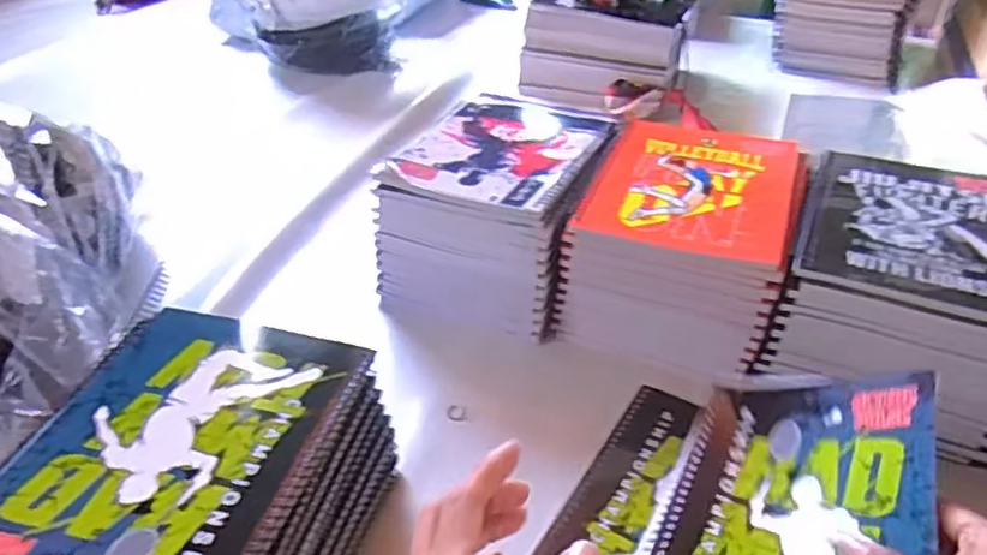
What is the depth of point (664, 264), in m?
0.561
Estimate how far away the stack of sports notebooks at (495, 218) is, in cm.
66.2
